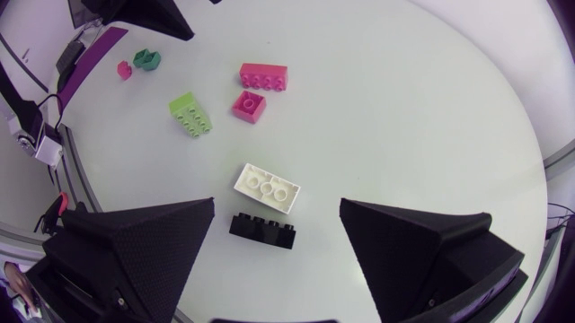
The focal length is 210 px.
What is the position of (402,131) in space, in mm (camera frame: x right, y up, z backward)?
(170, 27, -246)

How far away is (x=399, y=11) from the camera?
1.208 feet

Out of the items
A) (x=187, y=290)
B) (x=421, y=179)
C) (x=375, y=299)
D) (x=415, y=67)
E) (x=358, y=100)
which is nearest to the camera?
(x=375, y=299)

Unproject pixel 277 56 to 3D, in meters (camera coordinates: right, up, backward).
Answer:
(-0.004, 0.154, -0.307)

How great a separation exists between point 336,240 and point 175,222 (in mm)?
182

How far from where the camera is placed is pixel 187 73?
0.310 metres

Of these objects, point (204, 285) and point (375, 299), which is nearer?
point (375, 299)

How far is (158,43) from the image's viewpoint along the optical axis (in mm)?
363

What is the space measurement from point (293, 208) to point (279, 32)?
0.303 meters

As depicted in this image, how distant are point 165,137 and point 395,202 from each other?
32.0 cm

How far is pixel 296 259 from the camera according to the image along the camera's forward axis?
19.9cm

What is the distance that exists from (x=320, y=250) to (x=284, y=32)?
0.353 meters

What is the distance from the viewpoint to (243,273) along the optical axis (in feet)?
0.642

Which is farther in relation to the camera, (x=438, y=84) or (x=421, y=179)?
(x=438, y=84)

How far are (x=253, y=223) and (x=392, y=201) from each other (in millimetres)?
162

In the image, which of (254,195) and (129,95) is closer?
(254,195)

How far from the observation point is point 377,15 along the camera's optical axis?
0.353 m

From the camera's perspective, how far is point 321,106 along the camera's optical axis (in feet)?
0.873

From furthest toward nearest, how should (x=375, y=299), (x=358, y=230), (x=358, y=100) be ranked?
(x=358, y=100) → (x=358, y=230) → (x=375, y=299)

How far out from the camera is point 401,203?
0.694ft

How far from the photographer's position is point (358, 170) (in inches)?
9.10

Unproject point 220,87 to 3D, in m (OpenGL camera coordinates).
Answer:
(-0.089, 0.096, -0.290)

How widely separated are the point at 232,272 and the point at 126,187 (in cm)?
20.0
